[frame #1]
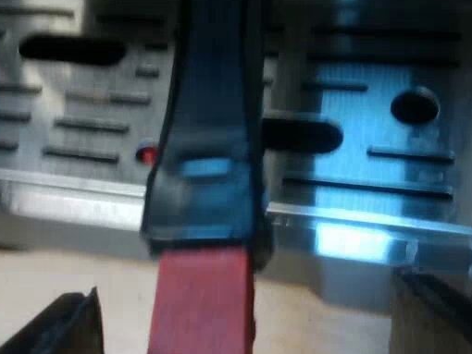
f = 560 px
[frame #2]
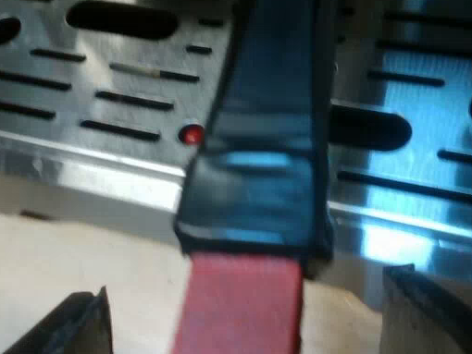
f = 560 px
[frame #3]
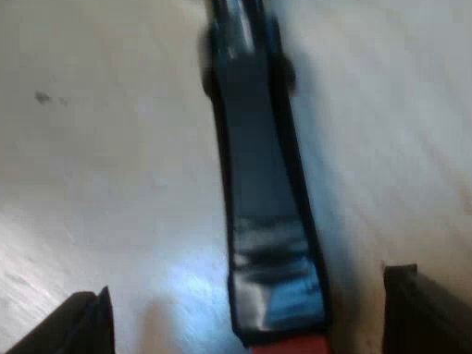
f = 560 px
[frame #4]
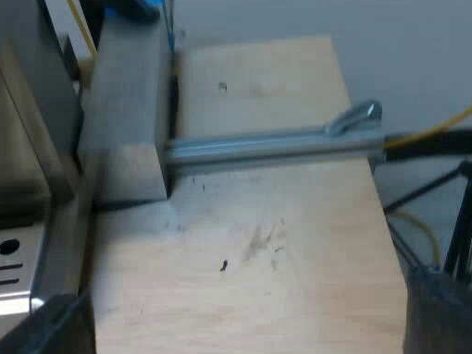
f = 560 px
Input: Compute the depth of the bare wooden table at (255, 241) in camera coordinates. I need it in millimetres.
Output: about 561 millimeters
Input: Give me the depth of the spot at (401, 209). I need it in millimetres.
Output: about 1655 millimeters
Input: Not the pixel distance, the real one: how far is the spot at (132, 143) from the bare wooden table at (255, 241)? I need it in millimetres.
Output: about 157 millimeters
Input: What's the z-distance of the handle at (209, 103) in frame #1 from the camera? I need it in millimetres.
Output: about 133 millimeters
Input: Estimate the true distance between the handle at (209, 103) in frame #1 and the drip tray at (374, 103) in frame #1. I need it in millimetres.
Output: about 135 millimeters
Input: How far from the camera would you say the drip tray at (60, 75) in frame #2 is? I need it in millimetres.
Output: about 253 millimeters
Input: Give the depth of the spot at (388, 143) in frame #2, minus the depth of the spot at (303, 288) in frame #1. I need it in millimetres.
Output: -48 millimeters
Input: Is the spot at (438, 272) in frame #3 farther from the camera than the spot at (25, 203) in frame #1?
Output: no
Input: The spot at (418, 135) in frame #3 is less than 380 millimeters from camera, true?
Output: yes
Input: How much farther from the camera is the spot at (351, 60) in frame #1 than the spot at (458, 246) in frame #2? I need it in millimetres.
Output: 71 millimeters
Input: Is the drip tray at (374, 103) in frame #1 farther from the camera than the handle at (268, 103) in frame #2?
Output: yes
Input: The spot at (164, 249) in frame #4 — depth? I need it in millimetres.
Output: about 563 millimeters
